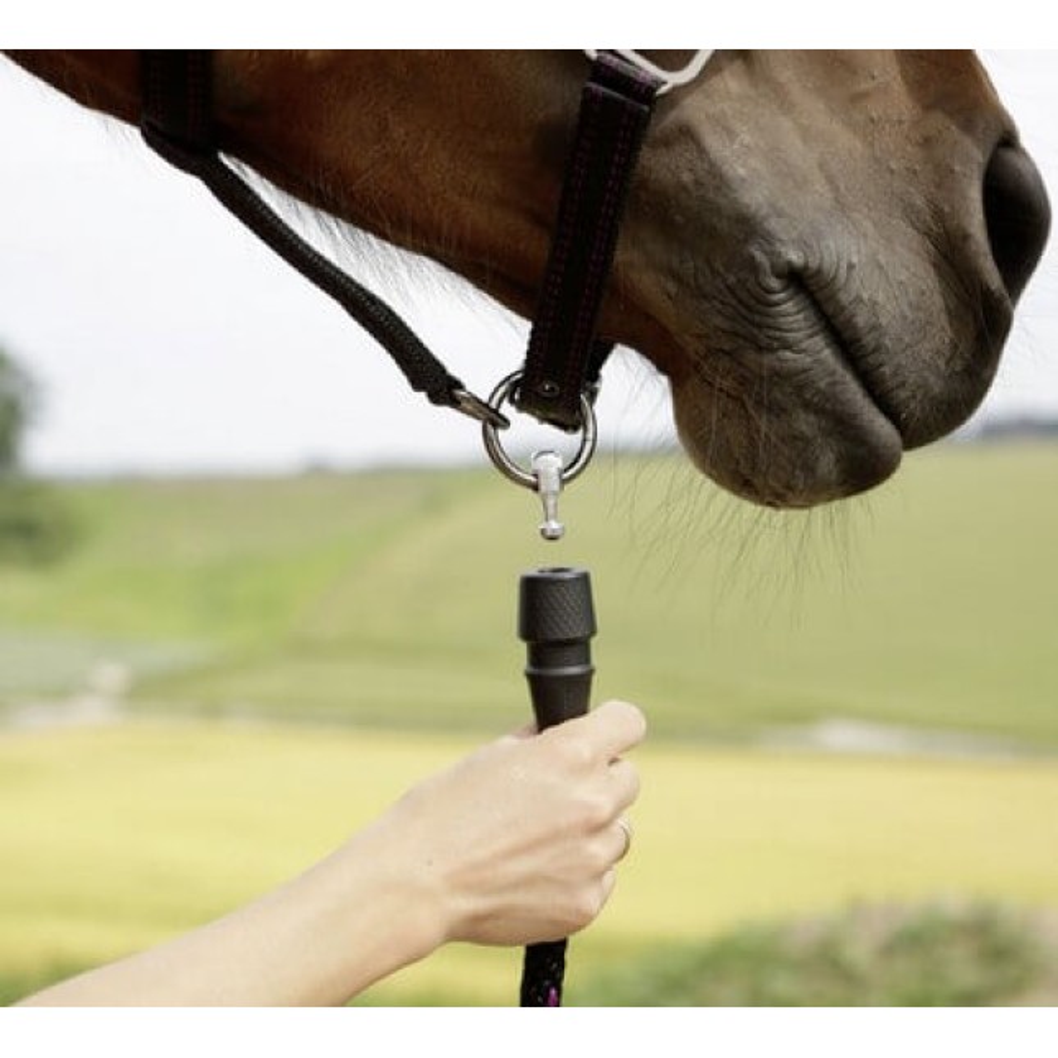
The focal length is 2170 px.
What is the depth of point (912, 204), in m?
0.958
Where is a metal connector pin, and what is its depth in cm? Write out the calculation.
Location: (548, 491)
Opposite edges: (547, 450), (553, 538)
Size in pixels = √((553 − 547)² + (538 − 450)²) = 88 px
True size ≈ 3.8 cm
Distance from the camera = focal length × true size ÷ size in pixels = 2170 × 3.8 ÷ 88 = 93.7 cm
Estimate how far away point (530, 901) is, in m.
0.842
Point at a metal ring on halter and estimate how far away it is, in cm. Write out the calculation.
Location: (520, 471)
Opposite edges: (481, 427), (594, 451)
Size in pixels = √((594 − 481)² + (451 − 427)²) = 116 px
True size ≈ 5.1 cm
Distance from the camera = focal length × true size ÷ size in pixels = 2170 × 5.1 ÷ 116 = 95.4 cm
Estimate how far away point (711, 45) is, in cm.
95.5
